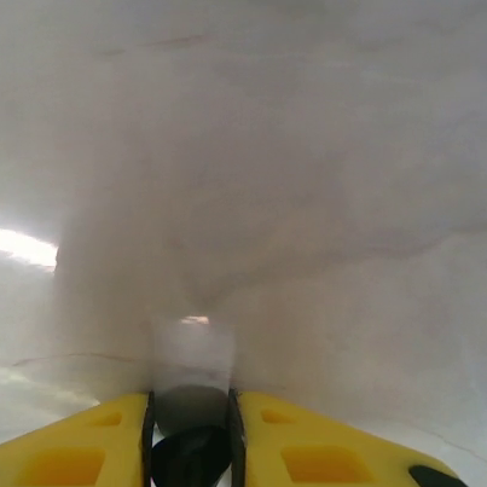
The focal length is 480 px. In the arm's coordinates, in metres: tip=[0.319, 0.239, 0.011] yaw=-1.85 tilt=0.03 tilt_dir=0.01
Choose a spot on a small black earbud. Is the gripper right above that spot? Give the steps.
Small black earbud: pixel (190, 465)
Spot straight below the gripper: (191, 417)
Error right in the picture: about -0.001 m
Error up in the picture: about -0.004 m
Picture right, in the arm's axes = (cos(yaw), sin(yaw)) = (cos(-1.85), sin(-1.85)) = (-0.276, -0.961)
Picture up, in the arm's axes = (-sin(yaw), cos(yaw)) = (0.961, -0.276)
Move = error right * picture right + error up * picture up = -0.001 * (-0.276, -0.961) + (-0.004) * (0.961, -0.276) = (-0.004, 0.002) m
Target = tip + move = (0.319, 0.239) + (-0.004, 0.002) = (0.315, 0.241) m
Distance to move = sqrt((-0.004)^2 + 0.002^2) = 0.004 m
Lined up (within 0.02 m)? 0.004 < 0.02, so yes
